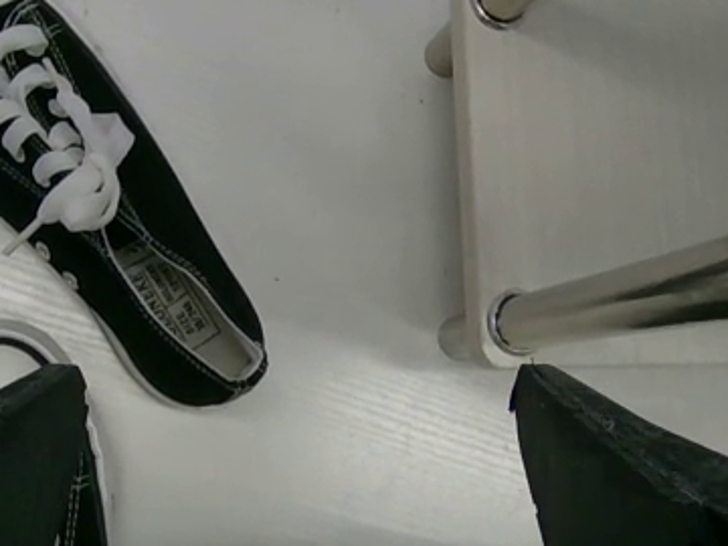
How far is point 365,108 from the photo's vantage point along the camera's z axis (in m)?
0.432

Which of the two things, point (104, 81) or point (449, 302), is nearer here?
point (104, 81)

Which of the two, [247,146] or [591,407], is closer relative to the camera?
[591,407]

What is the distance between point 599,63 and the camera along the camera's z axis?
1.338ft

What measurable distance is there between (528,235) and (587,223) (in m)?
0.034

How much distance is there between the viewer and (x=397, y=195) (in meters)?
0.430

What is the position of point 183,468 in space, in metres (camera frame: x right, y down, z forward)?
(-0.087, 0.093, 0.373)

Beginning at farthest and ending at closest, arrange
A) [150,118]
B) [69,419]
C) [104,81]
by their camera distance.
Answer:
[150,118], [104,81], [69,419]

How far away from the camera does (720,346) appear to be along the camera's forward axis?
1.322 feet

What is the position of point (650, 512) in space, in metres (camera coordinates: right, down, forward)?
(0.032, 0.027, 0.088)

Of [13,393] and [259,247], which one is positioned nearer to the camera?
[13,393]

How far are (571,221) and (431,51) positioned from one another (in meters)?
0.128

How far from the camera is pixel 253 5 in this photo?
1.382 feet

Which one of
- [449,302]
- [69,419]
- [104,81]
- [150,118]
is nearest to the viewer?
[69,419]

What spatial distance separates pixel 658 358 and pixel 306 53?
0.785ft

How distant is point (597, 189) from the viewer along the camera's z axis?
39.4cm

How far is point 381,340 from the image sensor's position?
414mm

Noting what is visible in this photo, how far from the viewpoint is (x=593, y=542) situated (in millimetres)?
107

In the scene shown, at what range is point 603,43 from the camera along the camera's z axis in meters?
0.411

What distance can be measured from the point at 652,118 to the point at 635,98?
0.044ft

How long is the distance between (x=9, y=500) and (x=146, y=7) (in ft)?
1.123

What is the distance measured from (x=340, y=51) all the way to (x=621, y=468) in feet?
1.211

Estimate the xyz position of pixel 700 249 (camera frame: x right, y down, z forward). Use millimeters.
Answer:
(104, -7, 249)
